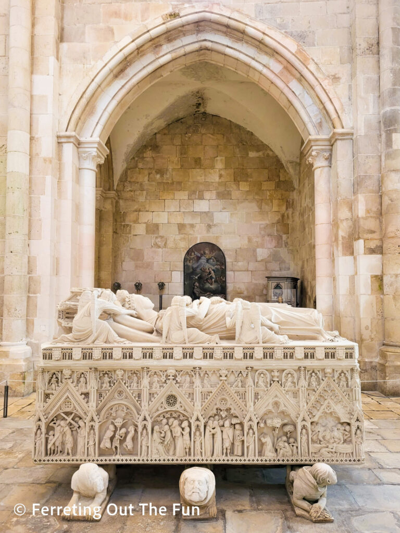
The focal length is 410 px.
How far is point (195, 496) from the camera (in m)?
2.622
